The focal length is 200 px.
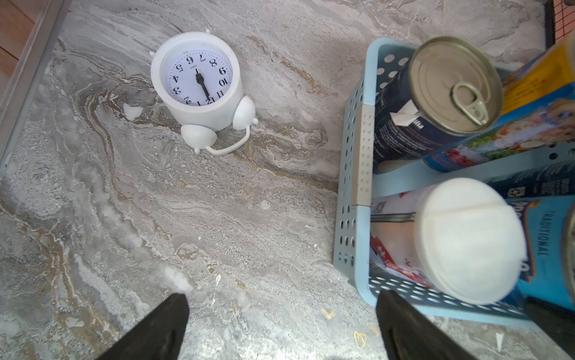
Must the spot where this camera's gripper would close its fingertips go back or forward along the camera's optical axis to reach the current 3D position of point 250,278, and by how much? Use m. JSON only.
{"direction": "forward", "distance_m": 0.115}

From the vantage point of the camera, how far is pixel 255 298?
20.7 cm

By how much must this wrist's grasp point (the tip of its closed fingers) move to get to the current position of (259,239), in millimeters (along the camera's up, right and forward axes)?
(-5, -25, 123)

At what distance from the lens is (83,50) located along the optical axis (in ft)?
0.764

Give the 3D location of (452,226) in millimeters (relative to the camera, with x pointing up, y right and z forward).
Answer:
(-22, 95, 113)

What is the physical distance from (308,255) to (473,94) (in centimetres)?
19.0

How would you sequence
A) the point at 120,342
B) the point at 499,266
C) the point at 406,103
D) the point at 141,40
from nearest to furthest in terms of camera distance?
the point at 120,342 < the point at 499,266 < the point at 406,103 < the point at 141,40

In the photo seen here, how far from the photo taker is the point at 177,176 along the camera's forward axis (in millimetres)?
220

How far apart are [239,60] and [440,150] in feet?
0.772

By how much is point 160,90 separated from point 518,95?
300mm

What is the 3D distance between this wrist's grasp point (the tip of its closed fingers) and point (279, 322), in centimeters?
13.8

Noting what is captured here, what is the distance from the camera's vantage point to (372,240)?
163 mm

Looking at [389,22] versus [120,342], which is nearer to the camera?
[120,342]

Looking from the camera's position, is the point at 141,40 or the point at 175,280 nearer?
the point at 175,280

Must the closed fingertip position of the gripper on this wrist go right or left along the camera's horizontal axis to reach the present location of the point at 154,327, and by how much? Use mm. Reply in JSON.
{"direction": "left", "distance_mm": 42}

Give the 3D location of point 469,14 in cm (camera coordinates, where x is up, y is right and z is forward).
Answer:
(24.1, 28.4, 30.6)

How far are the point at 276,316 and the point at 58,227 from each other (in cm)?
23.2

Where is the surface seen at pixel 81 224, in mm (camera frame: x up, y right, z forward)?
(-38, -202, 202)

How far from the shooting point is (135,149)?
0.721ft

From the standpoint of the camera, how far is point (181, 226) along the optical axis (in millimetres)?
212

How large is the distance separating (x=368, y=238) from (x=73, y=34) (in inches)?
14.83

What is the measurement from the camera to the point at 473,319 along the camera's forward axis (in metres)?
0.145

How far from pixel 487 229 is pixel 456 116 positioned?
75mm

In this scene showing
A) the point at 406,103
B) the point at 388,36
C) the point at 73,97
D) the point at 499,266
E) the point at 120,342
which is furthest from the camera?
the point at 388,36

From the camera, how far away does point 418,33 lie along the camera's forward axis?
11.43 inches

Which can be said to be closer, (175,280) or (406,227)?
(406,227)

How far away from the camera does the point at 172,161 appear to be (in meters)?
0.222
